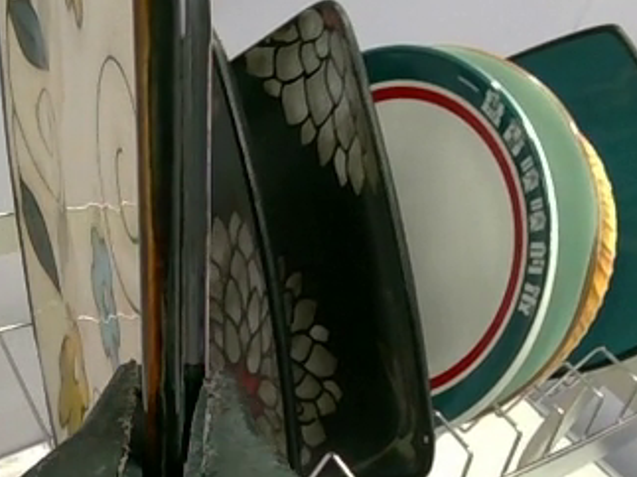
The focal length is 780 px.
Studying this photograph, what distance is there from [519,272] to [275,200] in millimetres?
113

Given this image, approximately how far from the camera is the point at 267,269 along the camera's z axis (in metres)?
0.27

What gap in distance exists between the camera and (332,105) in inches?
12.82

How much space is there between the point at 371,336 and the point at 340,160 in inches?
2.88

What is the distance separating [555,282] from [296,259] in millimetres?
110

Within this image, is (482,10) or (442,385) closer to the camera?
(442,385)

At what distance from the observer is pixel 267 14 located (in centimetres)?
58.2

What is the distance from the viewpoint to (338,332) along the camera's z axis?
334 mm

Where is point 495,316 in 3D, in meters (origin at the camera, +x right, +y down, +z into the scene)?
(0.078, 0.035, 0.358)

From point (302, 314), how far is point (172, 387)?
0.25 metres

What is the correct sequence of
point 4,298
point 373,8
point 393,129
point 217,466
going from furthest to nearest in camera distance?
point 373,8 > point 4,298 > point 393,129 > point 217,466

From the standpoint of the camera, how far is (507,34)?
31.37 inches

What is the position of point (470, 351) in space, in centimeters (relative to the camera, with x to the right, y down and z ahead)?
(6.9, 5.3, 36.6)

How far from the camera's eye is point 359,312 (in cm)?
31.9

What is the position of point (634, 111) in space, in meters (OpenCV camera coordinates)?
(0.161, -0.065, 0.430)

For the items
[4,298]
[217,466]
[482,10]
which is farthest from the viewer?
[482,10]

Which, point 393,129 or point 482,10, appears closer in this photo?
point 393,129

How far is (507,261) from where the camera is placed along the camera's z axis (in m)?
0.36

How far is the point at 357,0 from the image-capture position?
63.5 centimetres

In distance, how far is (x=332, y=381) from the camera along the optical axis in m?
0.34

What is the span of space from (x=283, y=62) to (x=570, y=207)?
0.447 ft

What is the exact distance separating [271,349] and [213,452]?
0.579 ft
